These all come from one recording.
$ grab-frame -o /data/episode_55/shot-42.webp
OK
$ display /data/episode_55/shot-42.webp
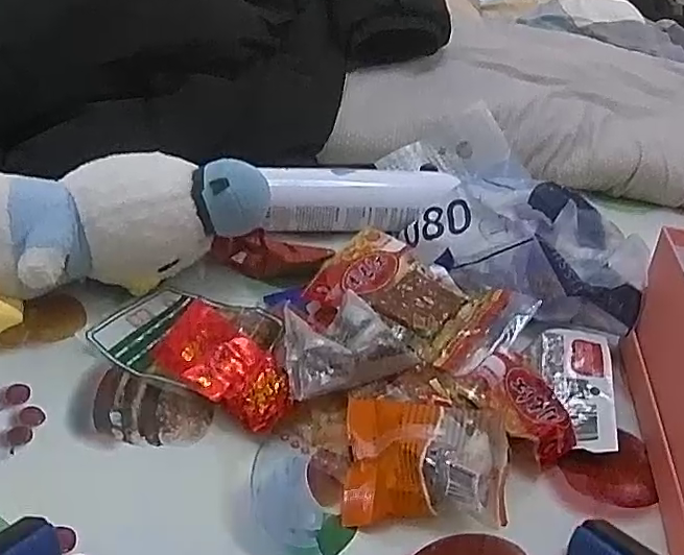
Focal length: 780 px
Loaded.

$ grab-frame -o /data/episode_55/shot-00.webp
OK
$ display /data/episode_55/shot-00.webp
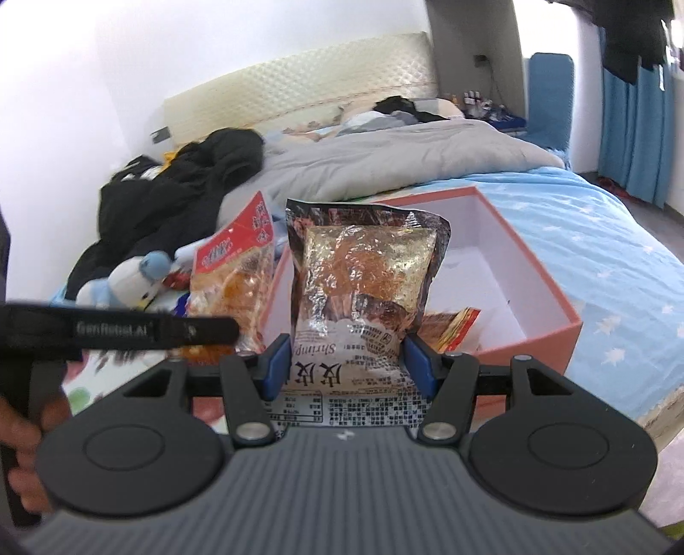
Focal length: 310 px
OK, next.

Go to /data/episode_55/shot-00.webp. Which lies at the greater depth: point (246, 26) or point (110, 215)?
Point (246, 26)

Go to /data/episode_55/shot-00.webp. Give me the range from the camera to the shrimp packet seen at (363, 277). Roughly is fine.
About 14 cm

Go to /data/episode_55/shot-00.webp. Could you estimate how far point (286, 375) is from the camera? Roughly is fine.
About 11 cm

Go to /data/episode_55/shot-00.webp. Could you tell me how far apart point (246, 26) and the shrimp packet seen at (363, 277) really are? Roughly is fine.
About 221 cm

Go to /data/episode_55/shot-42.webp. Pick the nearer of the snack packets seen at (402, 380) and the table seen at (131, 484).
The table

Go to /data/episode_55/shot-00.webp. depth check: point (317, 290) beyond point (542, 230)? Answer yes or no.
No

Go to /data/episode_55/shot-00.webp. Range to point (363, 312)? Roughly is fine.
About 13 cm

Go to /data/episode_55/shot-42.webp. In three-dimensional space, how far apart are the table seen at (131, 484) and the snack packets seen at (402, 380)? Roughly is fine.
About 20 cm

